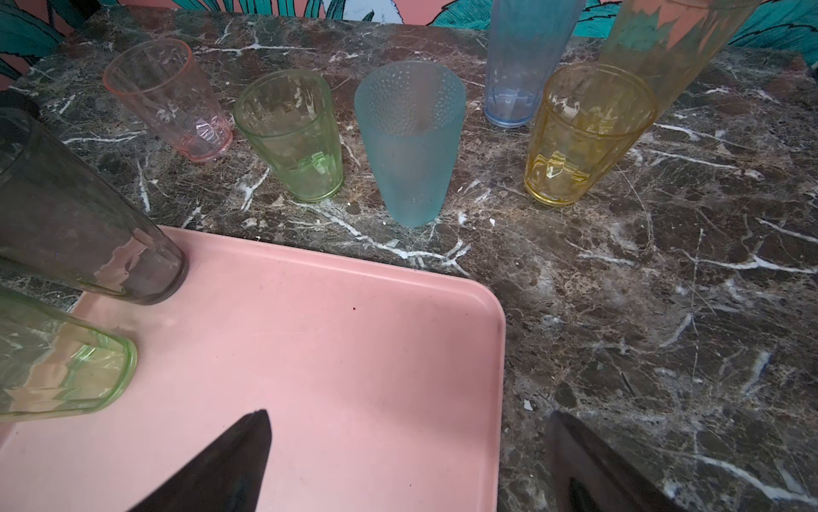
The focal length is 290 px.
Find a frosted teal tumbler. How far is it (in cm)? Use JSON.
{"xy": [410, 97], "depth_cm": 23.3}
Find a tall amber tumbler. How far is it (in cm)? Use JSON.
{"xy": [666, 38], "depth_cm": 21.0}
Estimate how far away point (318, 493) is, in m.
0.201
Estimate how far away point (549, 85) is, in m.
0.235
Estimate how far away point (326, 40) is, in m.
0.447
